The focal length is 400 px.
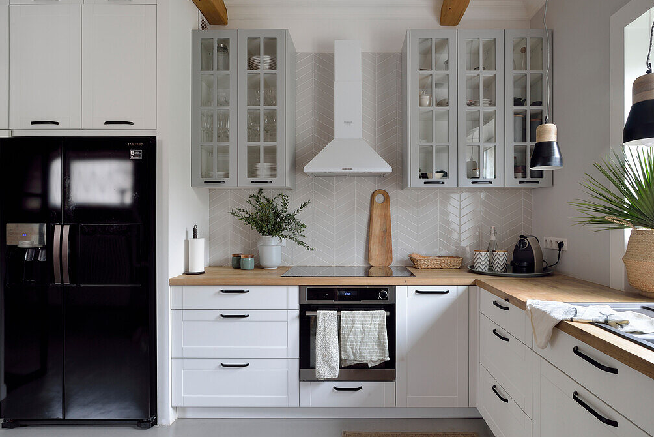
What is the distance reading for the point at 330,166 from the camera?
264 centimetres

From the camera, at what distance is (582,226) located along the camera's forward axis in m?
2.35

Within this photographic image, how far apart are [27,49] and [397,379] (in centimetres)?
301

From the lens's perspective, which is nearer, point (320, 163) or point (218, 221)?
point (320, 163)

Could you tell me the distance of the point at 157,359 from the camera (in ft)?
7.94

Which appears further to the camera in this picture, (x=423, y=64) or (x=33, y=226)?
(x=423, y=64)

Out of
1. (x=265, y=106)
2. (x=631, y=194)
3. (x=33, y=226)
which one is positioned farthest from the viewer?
(x=265, y=106)

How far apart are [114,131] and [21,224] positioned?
756 millimetres

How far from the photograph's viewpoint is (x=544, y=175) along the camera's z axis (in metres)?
2.69

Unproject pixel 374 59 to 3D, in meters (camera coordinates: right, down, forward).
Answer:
(0.37, -1.24, 3.11)

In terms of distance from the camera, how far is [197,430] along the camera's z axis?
238cm

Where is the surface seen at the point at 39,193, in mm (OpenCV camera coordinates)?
(-1684, -146, 2374)

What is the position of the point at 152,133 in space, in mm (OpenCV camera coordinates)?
(-1060, -514, 2446)

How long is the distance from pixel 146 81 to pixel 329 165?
1218 millimetres

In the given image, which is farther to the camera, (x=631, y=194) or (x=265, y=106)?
(x=265, y=106)

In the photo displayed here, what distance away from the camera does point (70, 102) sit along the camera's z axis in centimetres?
245

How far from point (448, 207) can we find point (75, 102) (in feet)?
8.61

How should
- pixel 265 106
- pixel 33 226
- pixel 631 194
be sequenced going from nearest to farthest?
pixel 631 194, pixel 33 226, pixel 265 106

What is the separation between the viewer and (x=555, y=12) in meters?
2.69

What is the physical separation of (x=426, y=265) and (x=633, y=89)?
5.72 ft

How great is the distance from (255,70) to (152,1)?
0.72 metres

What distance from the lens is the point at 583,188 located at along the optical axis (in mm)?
2331

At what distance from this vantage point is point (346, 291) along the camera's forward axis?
244 cm
